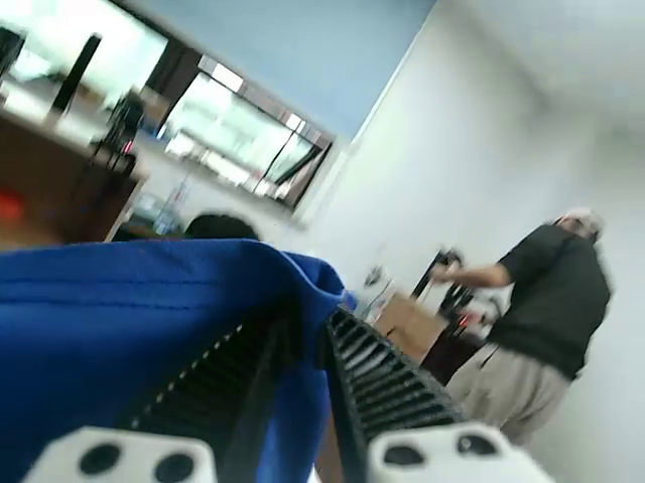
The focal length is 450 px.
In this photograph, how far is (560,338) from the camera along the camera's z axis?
5.053 ft

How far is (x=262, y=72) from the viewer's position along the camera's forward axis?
2.48 metres

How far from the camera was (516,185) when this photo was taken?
3.30 metres

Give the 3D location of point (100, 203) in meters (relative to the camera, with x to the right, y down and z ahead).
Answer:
(-0.834, -0.138, 1.647)

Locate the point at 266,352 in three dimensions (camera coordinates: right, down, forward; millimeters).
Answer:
(-15, 26, 107)

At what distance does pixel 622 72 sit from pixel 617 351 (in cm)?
156.2

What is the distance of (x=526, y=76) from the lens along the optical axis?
3.17 meters

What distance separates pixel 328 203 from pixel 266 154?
494mm

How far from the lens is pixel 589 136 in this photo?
3065 millimetres

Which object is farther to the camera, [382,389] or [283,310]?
[283,310]

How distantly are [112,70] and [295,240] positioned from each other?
52.57 inches

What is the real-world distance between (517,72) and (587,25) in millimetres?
717

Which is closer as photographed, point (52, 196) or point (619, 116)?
point (52, 196)

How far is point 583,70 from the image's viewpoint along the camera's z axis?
109.23 inches

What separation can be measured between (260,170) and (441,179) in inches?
50.29

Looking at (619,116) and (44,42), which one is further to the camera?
(619,116)

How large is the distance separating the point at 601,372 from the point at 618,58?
171.5cm

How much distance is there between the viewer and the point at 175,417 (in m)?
0.09

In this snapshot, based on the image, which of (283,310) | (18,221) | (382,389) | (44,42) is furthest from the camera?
(44,42)

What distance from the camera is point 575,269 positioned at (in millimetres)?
1593

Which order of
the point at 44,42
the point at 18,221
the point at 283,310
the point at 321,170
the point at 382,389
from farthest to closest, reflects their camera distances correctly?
the point at 321,170 > the point at 44,42 > the point at 18,221 > the point at 283,310 > the point at 382,389

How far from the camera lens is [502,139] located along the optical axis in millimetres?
3244

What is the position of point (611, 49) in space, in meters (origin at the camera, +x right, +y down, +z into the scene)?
(1.525, -1.049, 2.477)
